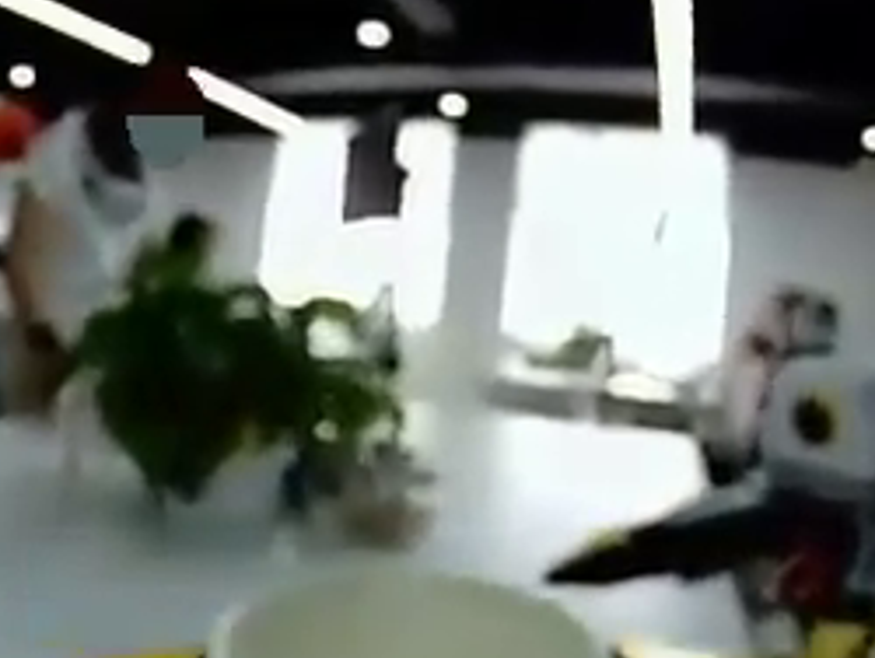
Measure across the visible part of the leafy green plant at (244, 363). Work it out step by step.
Real size ≈ 29.9 cm
Edges: (112, 435), (353, 305)
Apparent size = √((353 - 112)² + (435 - 305)²) = 274 px
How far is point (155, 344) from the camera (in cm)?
73.4
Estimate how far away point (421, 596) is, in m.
0.122
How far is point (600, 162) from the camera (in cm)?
544.8
